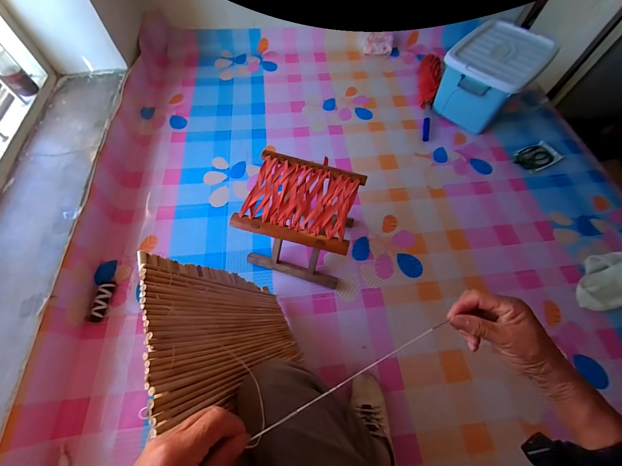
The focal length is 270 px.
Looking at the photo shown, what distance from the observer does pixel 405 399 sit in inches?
26.76

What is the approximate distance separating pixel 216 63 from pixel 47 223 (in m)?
0.946

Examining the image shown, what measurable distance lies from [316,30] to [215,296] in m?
1.301

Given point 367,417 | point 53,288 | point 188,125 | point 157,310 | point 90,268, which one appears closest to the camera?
point 157,310

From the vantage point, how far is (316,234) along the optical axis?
2.036 feet

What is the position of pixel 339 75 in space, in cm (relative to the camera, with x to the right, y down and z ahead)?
(12.8, -71.4, 122.9)

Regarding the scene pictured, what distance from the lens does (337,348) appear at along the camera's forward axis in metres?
0.740

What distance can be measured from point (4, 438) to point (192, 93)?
1173 millimetres

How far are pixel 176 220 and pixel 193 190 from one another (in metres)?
0.123

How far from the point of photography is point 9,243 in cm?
69.3

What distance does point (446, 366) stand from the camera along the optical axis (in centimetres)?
72.3

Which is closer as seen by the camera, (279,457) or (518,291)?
(279,457)

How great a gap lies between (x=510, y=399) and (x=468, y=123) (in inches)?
36.59

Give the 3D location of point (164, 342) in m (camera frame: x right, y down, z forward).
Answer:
(-0.172, 0.129, 0.320)

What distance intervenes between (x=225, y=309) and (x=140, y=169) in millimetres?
751

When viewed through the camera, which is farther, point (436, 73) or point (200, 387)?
point (436, 73)

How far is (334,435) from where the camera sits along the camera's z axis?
37.0 cm

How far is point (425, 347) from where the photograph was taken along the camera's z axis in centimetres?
78.2

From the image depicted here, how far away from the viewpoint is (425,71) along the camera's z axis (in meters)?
1.162

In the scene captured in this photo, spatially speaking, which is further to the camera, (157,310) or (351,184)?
(351,184)

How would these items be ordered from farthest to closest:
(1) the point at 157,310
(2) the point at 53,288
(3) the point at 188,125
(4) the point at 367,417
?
(3) the point at 188,125 → (2) the point at 53,288 → (4) the point at 367,417 → (1) the point at 157,310

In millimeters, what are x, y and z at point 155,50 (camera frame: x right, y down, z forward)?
(-651, -766, 1139)

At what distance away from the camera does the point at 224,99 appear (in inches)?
45.34
